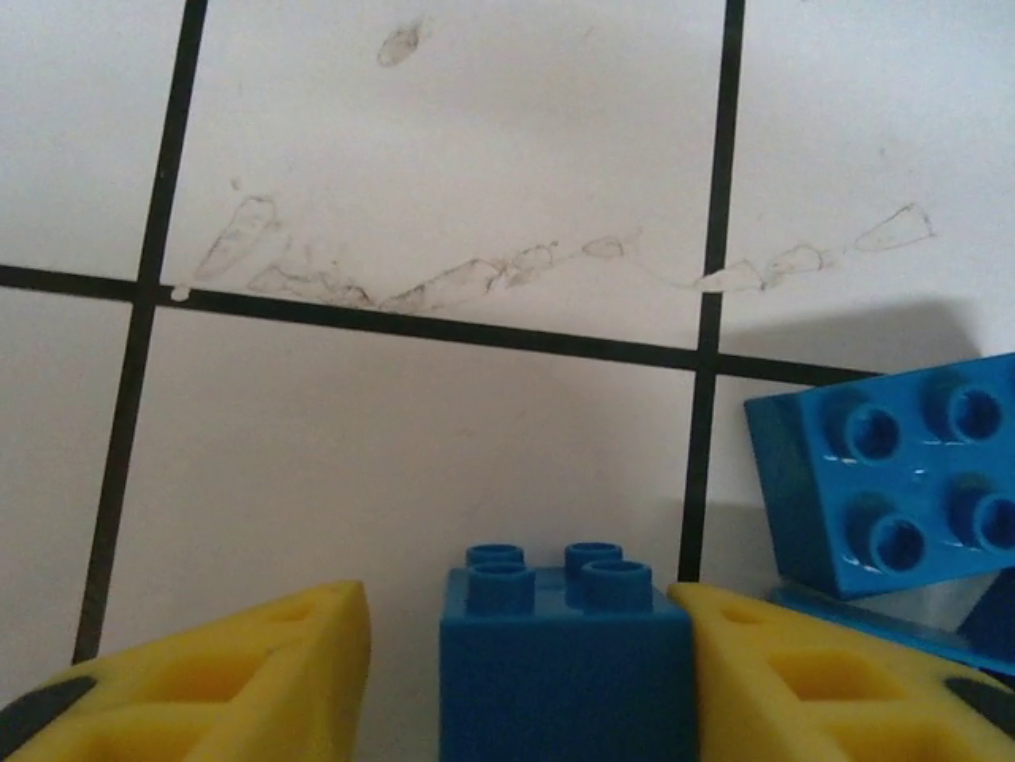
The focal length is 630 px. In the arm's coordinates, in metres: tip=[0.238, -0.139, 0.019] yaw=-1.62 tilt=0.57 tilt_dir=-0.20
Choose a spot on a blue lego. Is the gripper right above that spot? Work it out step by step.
Blue lego: at (563, 675)
Spot straight below the gripper: (513, 613)
Offset right in the picture ≈ 0.005 m
Offset up in the picture ≈ -0.004 m
Picture right, in the arm's axes = (cos(yaw), sin(yaw)) = (cos(-1.62), sin(-1.62)) = (-0.049, -0.999)
Picture up, in the arm's axes = (-sin(yaw), cos(yaw)) = (0.999, -0.049)
Move = offset right * picture right + offset up * picture up = 0.005 * (-0.049, -0.999) + (-0.004) * (0.999, -0.049) = (-0.004, -0.005) m
Target = tip + move = (0.238, -0.139) + (-0.004, -0.005) = (0.234, -0.144) m
Distance to move = sqrt((-0.004)^2 + (-0.005)^2) = 0.006 m
Lined up (within 0.02 m)? 0.006 < 0.02, so yes
